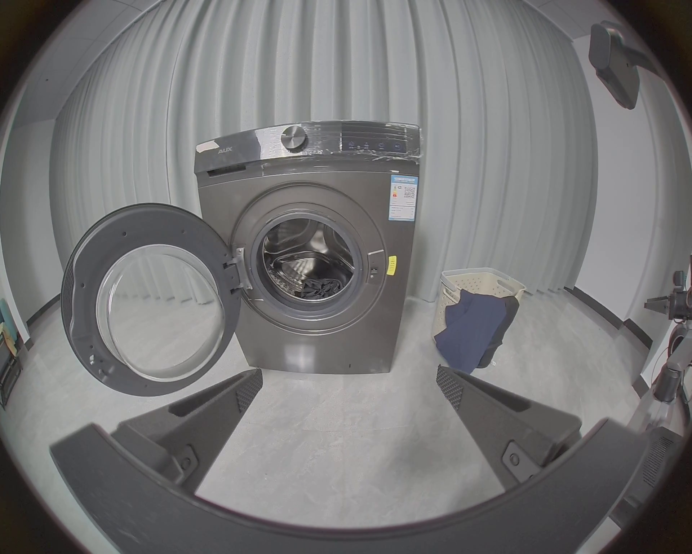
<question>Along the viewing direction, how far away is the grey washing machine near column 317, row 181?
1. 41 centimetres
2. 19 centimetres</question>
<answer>1</answer>
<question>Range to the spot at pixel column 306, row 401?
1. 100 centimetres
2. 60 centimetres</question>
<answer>2</answer>
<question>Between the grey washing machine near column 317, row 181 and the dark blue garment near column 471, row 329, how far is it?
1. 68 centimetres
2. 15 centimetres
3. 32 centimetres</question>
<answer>1</answer>
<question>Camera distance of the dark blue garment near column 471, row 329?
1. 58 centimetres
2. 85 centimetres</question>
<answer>1</answer>
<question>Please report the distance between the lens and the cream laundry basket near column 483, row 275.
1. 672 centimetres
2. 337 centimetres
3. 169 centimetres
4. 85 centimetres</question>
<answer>4</answer>
